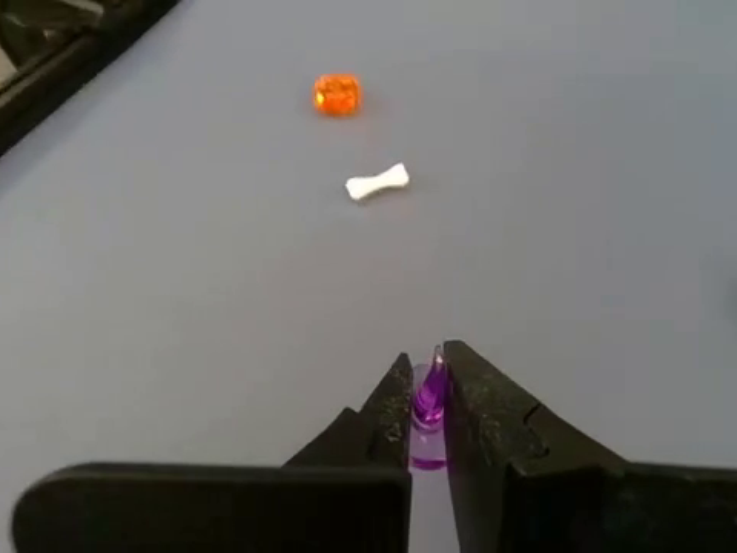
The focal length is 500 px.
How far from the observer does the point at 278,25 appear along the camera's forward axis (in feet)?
0.95

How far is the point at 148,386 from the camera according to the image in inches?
5.87

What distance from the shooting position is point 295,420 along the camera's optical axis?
0.455 feet

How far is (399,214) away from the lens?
0.609 ft

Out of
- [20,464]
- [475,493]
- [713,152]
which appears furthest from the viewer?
[713,152]

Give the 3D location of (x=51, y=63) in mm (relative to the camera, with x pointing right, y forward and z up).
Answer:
(-173, 267, 116)

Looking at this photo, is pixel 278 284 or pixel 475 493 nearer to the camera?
pixel 475 493

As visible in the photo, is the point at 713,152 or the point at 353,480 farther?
the point at 713,152

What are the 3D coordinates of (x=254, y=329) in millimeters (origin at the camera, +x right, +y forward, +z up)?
(-37, 159, -17)

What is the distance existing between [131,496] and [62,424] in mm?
135

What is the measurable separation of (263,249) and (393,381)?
0.11 metres

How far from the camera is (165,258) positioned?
18.2 centimetres

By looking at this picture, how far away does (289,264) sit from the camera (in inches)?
6.88

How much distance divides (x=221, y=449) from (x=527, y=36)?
0.790 ft

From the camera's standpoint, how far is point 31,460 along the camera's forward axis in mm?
137

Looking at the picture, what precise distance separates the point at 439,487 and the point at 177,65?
0.26 metres

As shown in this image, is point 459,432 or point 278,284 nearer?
point 459,432

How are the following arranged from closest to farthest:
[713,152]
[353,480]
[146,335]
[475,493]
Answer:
[353,480] → [475,493] → [146,335] → [713,152]

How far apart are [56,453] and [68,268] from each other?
7.4 cm

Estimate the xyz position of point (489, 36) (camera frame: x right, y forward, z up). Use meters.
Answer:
(0.062, 0.259, 0.125)

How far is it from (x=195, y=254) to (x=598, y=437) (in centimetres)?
14.3

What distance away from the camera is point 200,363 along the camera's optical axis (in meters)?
0.15

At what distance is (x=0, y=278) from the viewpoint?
183 millimetres
